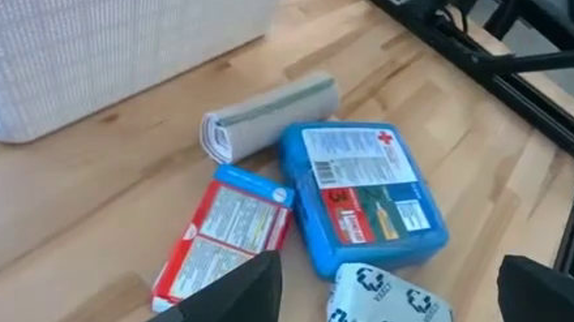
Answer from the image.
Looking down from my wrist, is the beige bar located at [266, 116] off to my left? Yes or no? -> yes
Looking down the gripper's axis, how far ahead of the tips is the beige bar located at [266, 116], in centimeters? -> approximately 31.5 centimeters
